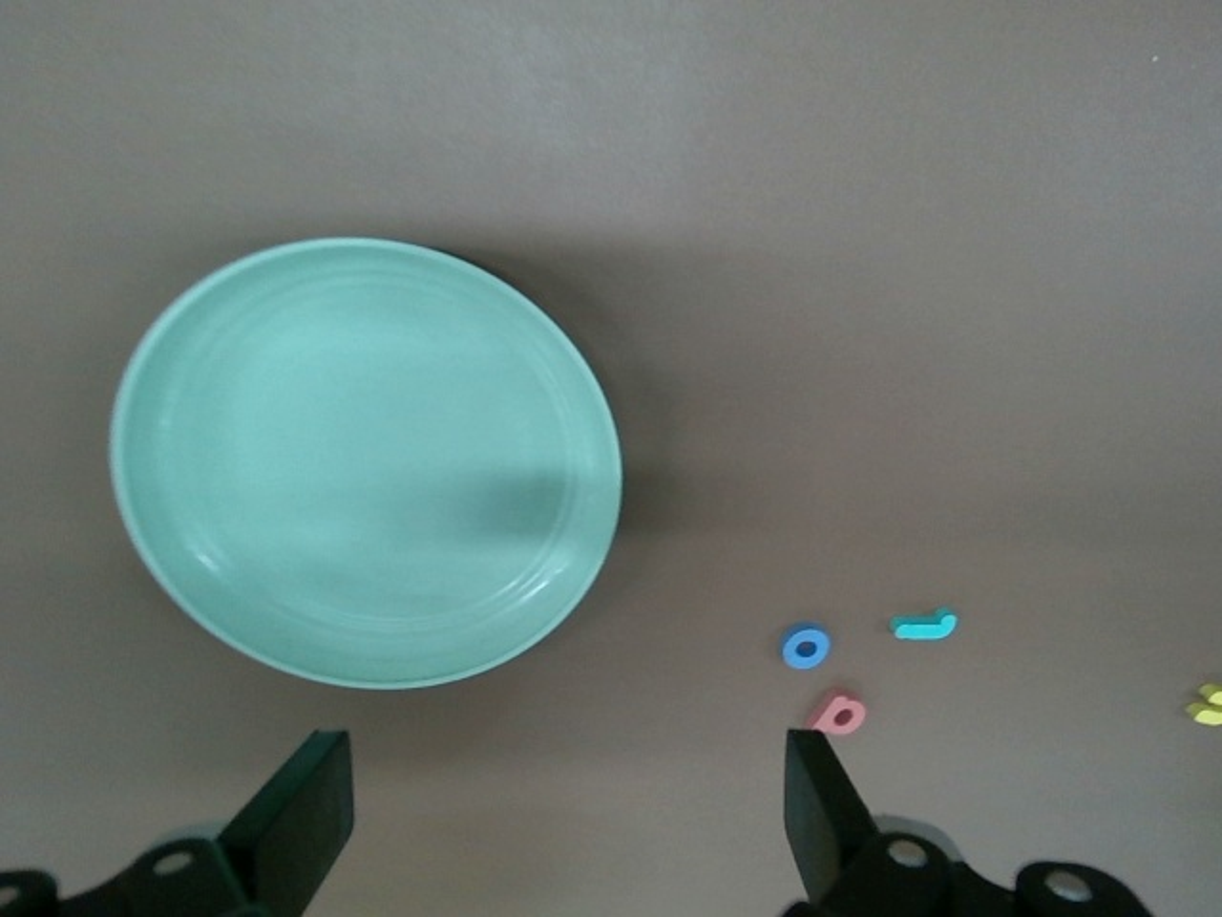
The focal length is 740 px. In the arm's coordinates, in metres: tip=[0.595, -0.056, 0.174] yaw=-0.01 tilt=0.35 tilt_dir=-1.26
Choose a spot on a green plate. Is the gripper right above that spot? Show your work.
Green plate: at (367, 447)
Spot straight below the gripper: (545, 447)
Error right in the picture ≈ -0.075 m
Error up in the picture ≈ 0.003 m
Picture right, in the arm's axes = (cos(yaw), sin(yaw)) = (cos(-0.01), sin(-0.01)) = (1.000, -0.010)
Picture up, in the arm's axes = (-sin(yaw), cos(yaw)) = (0.010, 1.000)
Move = error right * picture right + error up * picture up = -0.075 * (1.000, -0.010) + 0.003 * (0.010, 1.000) = (-0.075, 0.004) m
Goal = tip + move = (0.595, -0.056) + (-0.075, 0.004) = (0.520, -0.052) m
Length of the move = sqrt((-0.075)^2 + 0.004^2) = 0.075 m
Lined up (within 0.02 m)? 0.075 >= 0.02, so no
